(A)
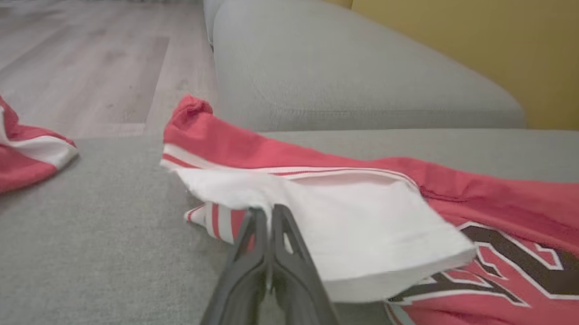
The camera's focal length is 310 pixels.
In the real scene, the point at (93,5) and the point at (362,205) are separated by 349.0 cm, point to point.
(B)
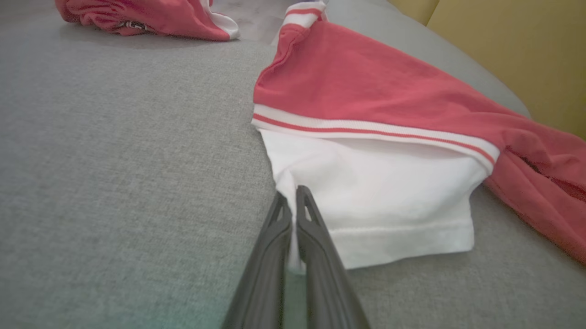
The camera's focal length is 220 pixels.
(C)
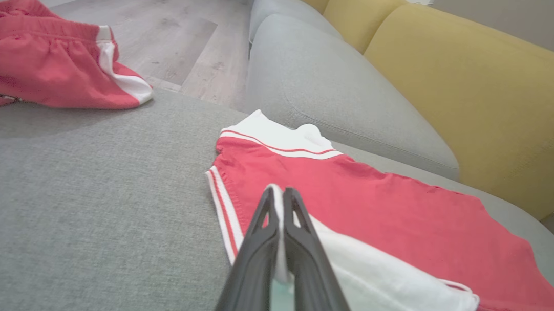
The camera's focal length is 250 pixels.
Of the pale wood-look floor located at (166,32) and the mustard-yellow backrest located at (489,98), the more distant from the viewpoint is the pale wood-look floor.
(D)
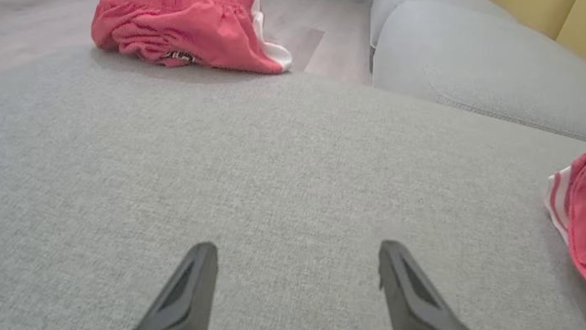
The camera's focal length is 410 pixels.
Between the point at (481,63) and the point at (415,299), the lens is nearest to the point at (415,299).
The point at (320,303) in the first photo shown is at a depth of 6.6 cm.
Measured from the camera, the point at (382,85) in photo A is 55.9 cm away.
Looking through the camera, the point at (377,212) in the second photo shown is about 11.3 cm away.
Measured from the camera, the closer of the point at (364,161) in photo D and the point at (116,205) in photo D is the point at (116,205) in photo D.
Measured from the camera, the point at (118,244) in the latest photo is 19.8 cm away.
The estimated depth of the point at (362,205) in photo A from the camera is 16.3 cm.
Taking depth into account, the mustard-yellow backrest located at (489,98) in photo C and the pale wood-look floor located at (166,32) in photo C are 160.2 cm apart.
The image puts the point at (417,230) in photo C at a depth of 25.8 cm.
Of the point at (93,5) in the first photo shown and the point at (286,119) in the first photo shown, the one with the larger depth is the point at (93,5) in the first photo shown.
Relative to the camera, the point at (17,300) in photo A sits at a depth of 13.8 cm.
